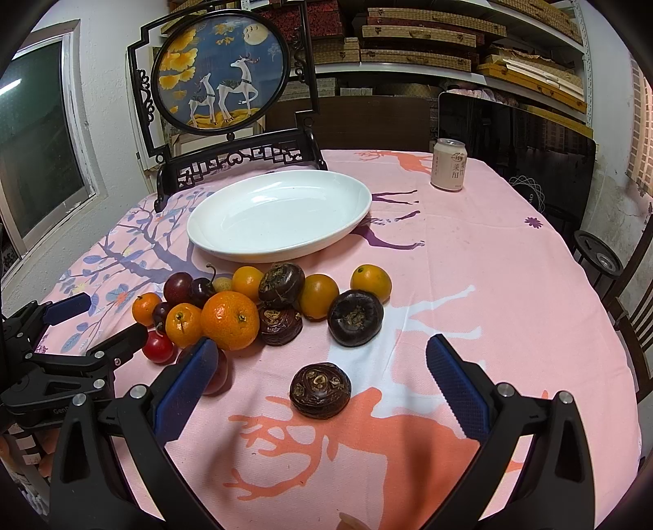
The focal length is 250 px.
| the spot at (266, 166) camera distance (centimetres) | 56.6 |
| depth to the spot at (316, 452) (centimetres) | 12.7 |
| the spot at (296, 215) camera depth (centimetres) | 35.4 |
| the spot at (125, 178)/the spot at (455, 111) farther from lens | spot at (125, 178) |
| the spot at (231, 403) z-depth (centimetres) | 15.7 |
